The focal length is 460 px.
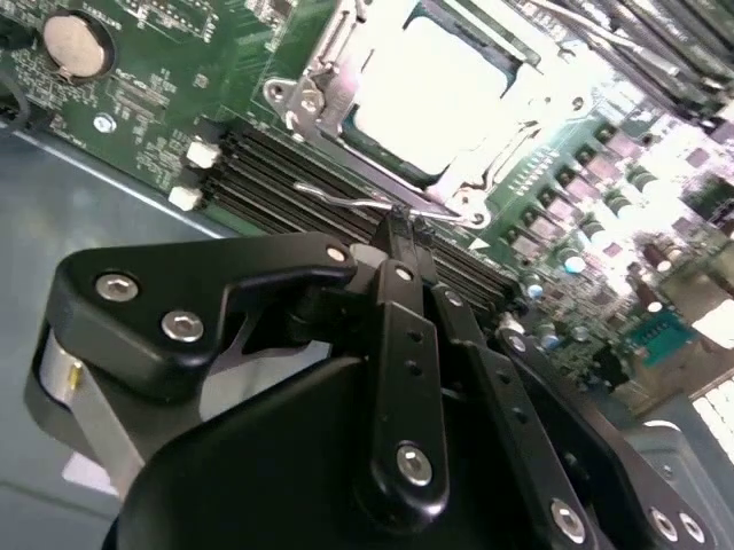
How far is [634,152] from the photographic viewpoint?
0.171 m

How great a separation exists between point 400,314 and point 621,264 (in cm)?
14.8

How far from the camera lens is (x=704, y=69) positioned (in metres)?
0.152

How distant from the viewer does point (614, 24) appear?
0.148m

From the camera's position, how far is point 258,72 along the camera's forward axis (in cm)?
16.3

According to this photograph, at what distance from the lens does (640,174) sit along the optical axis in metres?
0.176

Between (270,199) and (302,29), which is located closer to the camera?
(302,29)

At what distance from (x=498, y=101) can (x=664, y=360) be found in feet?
0.484

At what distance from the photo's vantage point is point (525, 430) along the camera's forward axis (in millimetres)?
80

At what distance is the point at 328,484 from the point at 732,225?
19.4 cm

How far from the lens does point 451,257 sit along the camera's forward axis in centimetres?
19.8

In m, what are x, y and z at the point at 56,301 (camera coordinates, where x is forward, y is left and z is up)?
(0.069, 0.047, -0.004)

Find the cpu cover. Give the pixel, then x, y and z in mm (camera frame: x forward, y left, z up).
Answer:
(334,69), at (155, 11, 70)

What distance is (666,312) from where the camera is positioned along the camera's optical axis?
209mm

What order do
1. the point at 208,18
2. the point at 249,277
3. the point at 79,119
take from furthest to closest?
the point at 79,119 → the point at 208,18 → the point at 249,277

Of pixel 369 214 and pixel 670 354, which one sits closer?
pixel 369 214

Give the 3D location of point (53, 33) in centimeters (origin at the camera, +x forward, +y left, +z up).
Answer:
(15.3, 10.6, 8.2)

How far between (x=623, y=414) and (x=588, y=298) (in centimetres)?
5.9
